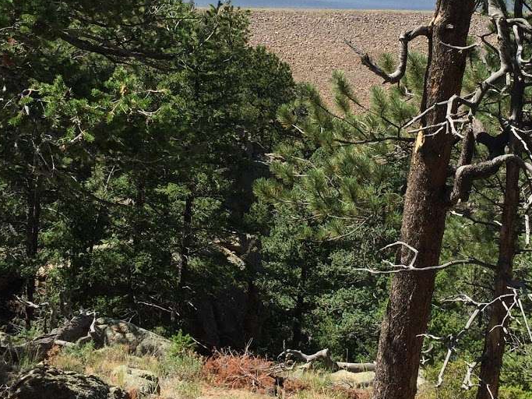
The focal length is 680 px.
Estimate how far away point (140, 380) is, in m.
6.12
